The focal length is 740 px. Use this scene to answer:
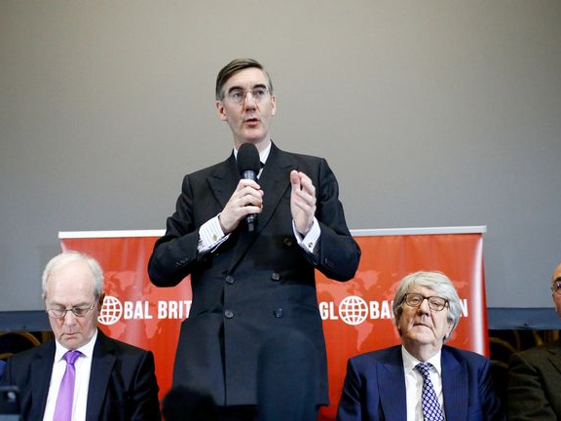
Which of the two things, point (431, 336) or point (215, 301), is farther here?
point (431, 336)

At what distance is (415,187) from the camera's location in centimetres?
434

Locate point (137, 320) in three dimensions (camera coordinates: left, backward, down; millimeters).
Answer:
(745, -3813, 572)

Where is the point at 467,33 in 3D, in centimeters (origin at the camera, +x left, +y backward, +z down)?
(-113, -451, -107)

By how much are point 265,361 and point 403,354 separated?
1.58m

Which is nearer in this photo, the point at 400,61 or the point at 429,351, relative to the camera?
the point at 429,351

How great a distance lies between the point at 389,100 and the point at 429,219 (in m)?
0.76

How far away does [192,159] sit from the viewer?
174 inches

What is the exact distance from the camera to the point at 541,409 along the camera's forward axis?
2890mm

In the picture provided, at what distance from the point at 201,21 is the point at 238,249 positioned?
2.71m

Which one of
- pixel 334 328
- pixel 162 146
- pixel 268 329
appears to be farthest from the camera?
pixel 162 146

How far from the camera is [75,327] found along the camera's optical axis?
104 inches

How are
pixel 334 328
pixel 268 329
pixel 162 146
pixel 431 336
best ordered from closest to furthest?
pixel 268 329, pixel 431 336, pixel 334 328, pixel 162 146

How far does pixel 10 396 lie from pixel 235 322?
2.42 feet

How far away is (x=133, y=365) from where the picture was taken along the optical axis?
8.64 ft

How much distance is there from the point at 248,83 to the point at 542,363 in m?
1.70

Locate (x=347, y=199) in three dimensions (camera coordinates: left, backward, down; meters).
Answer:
(-0.39, -4.36, -0.07)

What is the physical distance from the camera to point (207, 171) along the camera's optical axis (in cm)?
252

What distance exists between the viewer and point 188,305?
3828mm

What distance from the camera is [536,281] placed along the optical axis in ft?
13.7

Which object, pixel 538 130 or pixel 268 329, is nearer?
pixel 268 329

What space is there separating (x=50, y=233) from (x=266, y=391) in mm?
3161

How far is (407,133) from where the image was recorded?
4.40 metres
